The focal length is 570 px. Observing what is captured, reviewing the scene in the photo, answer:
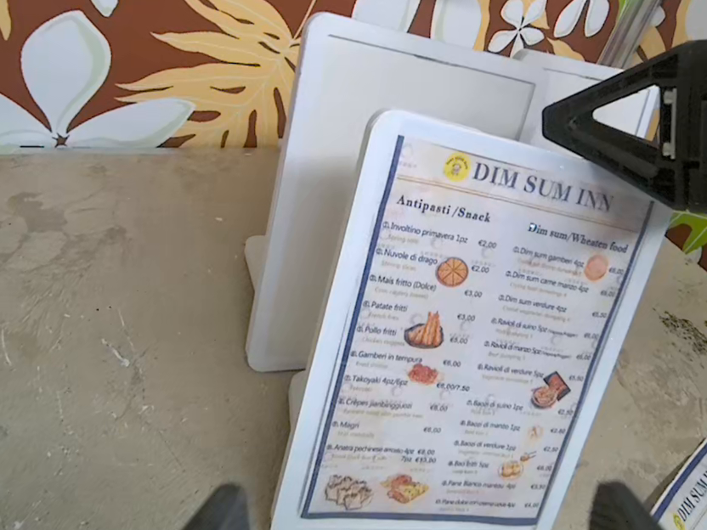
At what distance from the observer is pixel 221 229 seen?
1.628 ft

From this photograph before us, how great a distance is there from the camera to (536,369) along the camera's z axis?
30.4 centimetres

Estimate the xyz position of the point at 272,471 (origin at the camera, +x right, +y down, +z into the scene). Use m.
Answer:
(-0.043, 0.108, 0.352)

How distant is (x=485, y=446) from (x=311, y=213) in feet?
0.527

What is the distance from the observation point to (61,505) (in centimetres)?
31.3

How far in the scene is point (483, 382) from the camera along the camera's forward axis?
0.302 meters

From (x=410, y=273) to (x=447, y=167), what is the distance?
0.050 meters

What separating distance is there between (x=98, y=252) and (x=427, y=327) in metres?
0.271

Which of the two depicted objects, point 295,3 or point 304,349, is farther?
point 295,3

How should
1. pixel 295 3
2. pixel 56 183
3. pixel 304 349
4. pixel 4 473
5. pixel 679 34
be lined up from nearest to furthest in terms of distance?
pixel 4 473, pixel 304 349, pixel 56 183, pixel 295 3, pixel 679 34

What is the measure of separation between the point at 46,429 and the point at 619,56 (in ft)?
2.727

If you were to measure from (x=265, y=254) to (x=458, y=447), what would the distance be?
154 mm

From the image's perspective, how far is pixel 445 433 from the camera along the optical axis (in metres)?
0.311

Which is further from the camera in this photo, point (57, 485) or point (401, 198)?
point (57, 485)

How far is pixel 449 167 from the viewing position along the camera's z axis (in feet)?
0.829

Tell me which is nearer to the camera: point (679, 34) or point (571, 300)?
point (571, 300)

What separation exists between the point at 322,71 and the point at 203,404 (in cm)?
20.0

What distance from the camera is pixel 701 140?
7.95 inches

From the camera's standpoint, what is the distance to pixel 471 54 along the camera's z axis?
1.096 feet

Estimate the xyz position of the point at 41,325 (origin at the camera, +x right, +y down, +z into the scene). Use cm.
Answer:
(-18.7, 3.1, 38.5)

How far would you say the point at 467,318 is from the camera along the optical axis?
28.6cm

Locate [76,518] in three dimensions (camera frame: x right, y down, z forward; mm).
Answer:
(-129, 111, 311)

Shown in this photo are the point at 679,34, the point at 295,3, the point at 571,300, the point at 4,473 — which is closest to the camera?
the point at 571,300
